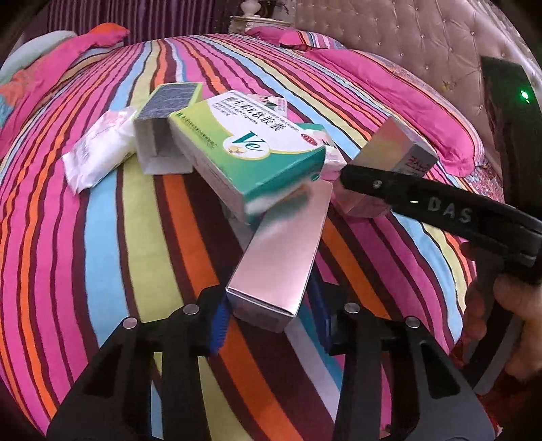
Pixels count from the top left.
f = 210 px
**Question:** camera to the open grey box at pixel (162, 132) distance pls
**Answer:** I'd say 12.8 centimeters.

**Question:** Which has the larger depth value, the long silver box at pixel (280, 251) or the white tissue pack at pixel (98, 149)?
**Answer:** The more distant is the white tissue pack.

